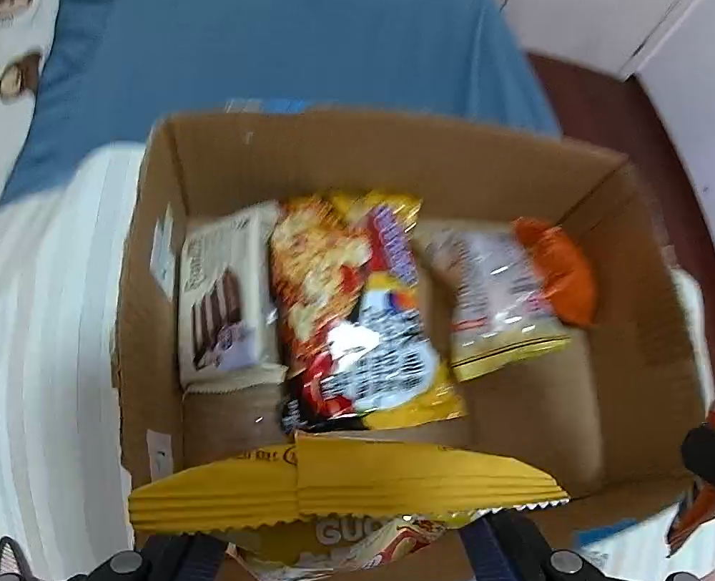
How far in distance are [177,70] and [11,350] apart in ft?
2.62

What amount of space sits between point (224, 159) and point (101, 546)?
0.882 feet

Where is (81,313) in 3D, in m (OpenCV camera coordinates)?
(-0.191, 0.009, 0.262)

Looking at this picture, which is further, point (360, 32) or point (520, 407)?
point (360, 32)

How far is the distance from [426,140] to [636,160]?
1847 millimetres

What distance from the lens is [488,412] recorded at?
0.979 ft

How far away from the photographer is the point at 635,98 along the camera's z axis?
1772mm

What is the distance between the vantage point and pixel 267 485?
0.237ft

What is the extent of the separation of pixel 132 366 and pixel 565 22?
2.04 m

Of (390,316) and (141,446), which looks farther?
(390,316)

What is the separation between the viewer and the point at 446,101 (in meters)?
0.85

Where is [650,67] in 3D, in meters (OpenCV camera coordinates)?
(1.479, -1.209, 1.662)

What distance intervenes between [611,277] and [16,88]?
1.17 metres

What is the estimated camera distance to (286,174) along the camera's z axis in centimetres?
27.4

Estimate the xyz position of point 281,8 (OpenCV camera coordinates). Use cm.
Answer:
(-17.2, -69.9, 90.1)

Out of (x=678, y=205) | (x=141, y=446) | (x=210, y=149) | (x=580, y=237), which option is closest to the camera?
(x=141, y=446)

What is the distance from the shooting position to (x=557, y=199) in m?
0.33

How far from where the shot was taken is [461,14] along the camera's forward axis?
37.51 inches

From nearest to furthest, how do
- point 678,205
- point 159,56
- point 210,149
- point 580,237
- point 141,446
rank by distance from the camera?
1. point 141,446
2. point 210,149
3. point 580,237
4. point 159,56
5. point 678,205

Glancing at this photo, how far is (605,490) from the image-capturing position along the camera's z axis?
0.920 feet

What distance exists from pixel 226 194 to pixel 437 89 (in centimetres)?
73.2

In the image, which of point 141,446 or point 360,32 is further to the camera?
point 360,32

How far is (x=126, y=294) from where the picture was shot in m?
0.18
